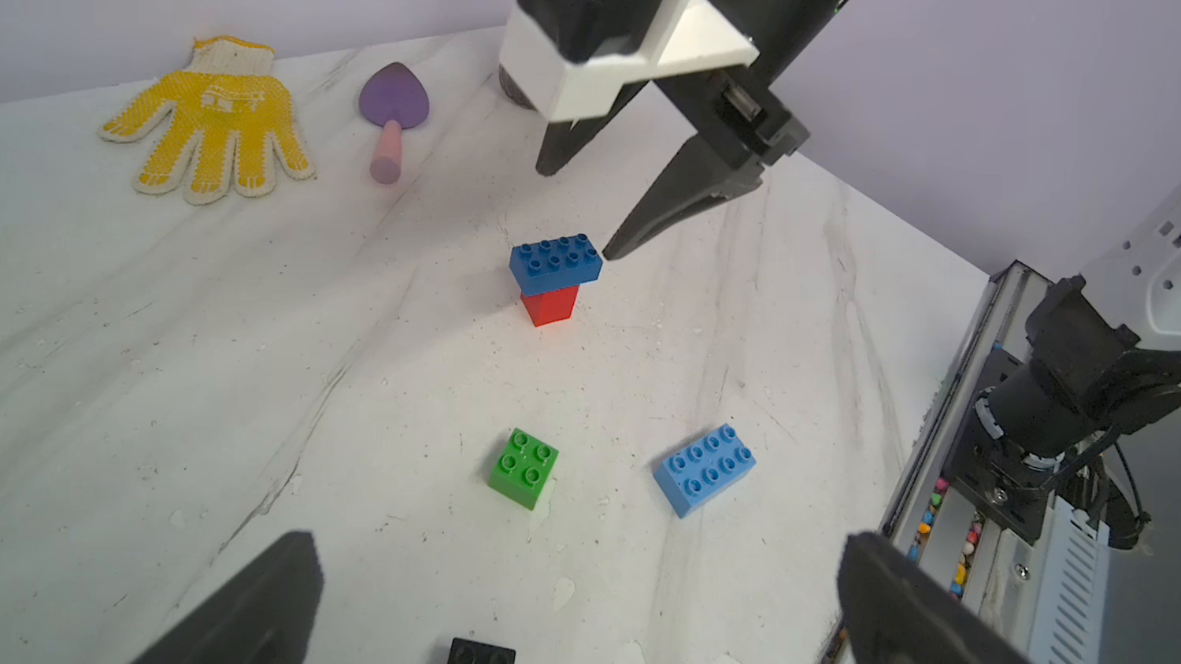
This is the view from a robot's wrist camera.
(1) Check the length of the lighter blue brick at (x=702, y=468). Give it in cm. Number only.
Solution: 6.6
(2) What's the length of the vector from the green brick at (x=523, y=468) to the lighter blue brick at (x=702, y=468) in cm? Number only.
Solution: 12.0
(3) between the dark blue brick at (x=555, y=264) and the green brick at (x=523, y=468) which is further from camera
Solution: dark blue brick
